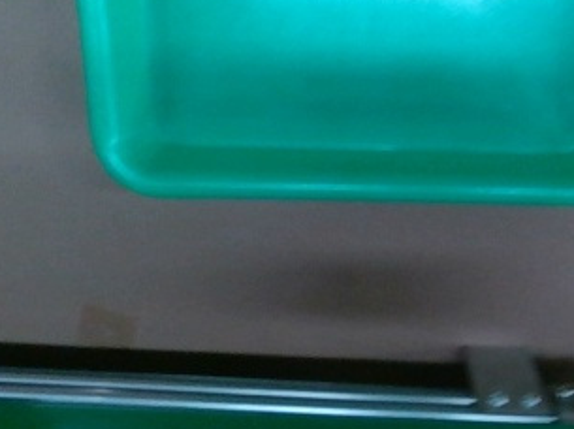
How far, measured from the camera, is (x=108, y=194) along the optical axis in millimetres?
383

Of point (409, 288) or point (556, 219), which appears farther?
point (409, 288)

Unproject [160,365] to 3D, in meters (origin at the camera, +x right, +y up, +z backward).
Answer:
(-0.067, -0.082, -0.405)

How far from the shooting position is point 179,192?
351 mm

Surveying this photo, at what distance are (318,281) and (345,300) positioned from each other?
1.7 cm

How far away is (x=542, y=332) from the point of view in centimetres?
36.4

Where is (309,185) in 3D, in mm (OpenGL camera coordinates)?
(11, 13, -339)

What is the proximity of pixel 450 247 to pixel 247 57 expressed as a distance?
13.5 centimetres

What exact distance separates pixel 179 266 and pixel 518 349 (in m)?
0.181

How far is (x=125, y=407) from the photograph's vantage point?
0.333 metres

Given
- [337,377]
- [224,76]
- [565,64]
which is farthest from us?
[337,377]

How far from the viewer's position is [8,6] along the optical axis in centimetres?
36.6

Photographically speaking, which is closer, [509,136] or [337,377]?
[509,136]

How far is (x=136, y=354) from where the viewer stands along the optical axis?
0.405 m

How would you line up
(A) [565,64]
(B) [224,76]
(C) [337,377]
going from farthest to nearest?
(C) [337,377], (B) [224,76], (A) [565,64]

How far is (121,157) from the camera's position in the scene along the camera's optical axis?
0.352 meters

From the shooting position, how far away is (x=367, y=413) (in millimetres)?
316

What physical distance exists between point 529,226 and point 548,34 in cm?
9.3

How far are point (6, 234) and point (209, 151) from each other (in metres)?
0.119

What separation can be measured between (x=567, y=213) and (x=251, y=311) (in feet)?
0.557

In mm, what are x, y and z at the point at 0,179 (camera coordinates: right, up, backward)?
(-141, 17, -390)

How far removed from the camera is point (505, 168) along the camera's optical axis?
13.12 inches
